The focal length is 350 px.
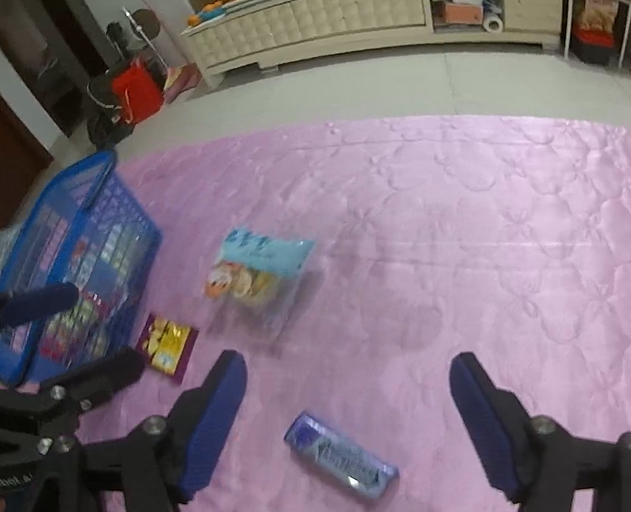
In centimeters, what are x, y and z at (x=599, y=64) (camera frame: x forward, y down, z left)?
(92.6, -85.3, -119.0)

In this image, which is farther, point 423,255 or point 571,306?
point 423,255

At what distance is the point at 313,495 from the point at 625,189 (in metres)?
0.399

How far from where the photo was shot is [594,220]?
0.777ft

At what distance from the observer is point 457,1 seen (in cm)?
102.0

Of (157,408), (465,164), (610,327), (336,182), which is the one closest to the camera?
(610,327)

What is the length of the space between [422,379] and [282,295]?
0.458ft

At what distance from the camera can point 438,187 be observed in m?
0.310

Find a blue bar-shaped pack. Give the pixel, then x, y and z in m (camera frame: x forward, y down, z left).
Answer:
(340, 457), at (0.198, 0.132, -0.014)

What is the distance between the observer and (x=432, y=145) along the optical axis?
341mm

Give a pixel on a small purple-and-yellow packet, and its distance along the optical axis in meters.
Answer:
(168, 347), 0.304 meters

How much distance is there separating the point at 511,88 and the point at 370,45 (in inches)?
24.95

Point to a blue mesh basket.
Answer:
(81, 243)

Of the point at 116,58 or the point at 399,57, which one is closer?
the point at 399,57

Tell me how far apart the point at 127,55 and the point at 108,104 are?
352mm

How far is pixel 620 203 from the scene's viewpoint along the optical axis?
9.17 inches

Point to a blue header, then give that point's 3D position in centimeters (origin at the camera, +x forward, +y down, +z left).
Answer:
[261, 272], at (27.9, 1.3, 4.4)

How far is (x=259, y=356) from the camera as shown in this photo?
277mm

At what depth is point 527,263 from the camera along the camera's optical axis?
0.796ft

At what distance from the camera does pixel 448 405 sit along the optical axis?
0.690ft

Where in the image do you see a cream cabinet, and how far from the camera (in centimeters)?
(345,18), 119.4 centimeters

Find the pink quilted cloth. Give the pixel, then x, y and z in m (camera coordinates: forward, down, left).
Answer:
(542, 249), at (0.244, -0.007, -0.190)

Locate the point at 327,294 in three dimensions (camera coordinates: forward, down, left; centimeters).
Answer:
(28.8, 3.2, -1.0)
